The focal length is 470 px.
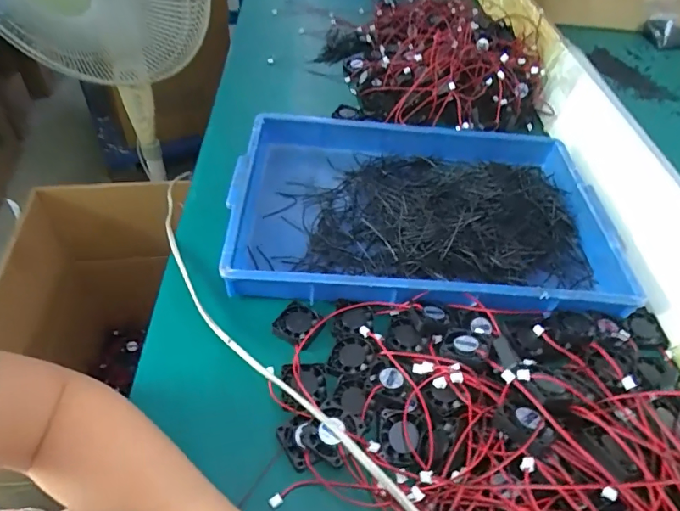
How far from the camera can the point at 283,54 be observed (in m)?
0.95

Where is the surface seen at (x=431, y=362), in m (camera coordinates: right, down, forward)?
(0.080, 0.092, 0.412)

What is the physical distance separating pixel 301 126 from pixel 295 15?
594 millimetres

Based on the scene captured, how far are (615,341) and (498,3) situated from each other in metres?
0.88

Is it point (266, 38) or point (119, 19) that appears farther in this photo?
point (266, 38)

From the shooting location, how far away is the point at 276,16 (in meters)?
1.12

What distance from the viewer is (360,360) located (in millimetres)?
434

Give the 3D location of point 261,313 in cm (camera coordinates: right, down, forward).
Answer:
(-7.9, 5.9, 47.9)

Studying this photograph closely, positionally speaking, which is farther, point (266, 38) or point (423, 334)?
point (266, 38)

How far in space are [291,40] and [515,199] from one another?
2.209 feet

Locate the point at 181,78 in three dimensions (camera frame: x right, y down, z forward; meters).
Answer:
(-0.452, -0.503, 1.349)

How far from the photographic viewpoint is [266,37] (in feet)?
3.38

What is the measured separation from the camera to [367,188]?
607 millimetres

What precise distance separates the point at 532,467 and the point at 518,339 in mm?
162

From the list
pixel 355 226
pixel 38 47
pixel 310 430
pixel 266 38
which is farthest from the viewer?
pixel 266 38

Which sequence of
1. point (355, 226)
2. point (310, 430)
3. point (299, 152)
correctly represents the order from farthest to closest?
point (299, 152) > point (355, 226) > point (310, 430)

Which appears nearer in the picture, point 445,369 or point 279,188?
point 445,369

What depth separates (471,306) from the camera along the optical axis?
475 mm

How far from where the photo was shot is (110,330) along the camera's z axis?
3.657 feet

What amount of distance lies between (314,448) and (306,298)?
15.6 centimetres

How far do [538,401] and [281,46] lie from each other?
0.89 metres

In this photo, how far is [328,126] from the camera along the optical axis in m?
0.67

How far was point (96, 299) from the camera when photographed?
1067 mm
